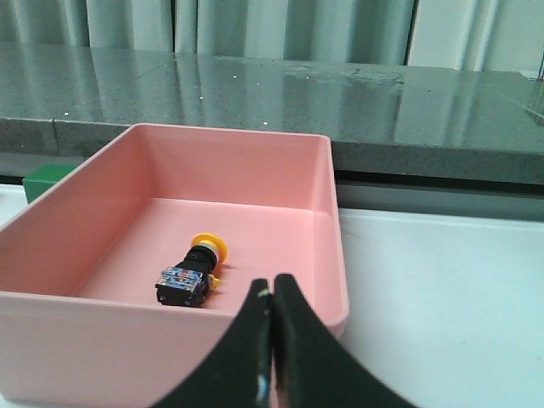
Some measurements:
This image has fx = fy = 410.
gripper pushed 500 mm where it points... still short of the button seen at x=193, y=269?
No
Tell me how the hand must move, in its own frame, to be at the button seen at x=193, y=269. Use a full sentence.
The fingertips will meet the button seen at x=193, y=269 after a gripper-frame move of 6.8 cm to the left, 11.6 cm down and 21.6 cm forward.
